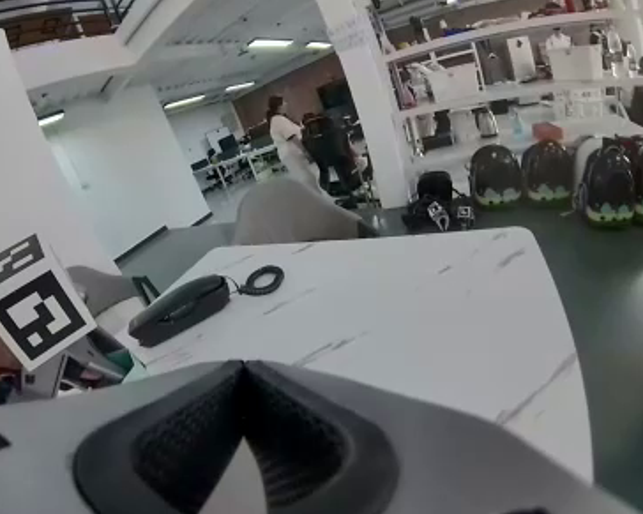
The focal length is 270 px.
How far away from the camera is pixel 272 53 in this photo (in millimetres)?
4280

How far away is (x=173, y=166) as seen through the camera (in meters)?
4.023

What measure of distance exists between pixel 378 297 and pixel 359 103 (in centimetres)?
189.2

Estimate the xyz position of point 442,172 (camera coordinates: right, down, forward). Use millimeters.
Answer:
(908, -598, 1926)

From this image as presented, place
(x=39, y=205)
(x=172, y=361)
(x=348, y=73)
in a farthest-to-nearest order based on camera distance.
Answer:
(x=348, y=73)
(x=39, y=205)
(x=172, y=361)

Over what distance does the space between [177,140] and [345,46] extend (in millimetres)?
3749

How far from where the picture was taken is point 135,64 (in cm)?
221.4

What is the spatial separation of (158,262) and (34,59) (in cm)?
286.6

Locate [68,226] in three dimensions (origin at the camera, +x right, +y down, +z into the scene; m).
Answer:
(-1.142, -0.122, 0.854)

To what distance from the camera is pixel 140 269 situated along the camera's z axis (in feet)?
9.662

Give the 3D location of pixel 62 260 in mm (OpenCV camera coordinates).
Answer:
(-1143, 41, 833)

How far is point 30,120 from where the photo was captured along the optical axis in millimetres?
638

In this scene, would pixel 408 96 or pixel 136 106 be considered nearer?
pixel 408 96

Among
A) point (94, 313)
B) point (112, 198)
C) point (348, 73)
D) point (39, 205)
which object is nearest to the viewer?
point (39, 205)

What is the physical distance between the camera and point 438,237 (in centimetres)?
46.5

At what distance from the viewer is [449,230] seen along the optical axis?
177.9 centimetres

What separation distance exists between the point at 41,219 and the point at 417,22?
2.498 m

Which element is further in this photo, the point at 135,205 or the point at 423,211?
the point at 135,205

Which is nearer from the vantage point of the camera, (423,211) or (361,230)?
(361,230)

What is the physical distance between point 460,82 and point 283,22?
3638 millimetres

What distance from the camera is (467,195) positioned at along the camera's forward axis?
6.682 ft

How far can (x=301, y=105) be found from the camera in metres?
5.336

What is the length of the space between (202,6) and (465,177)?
2839 mm
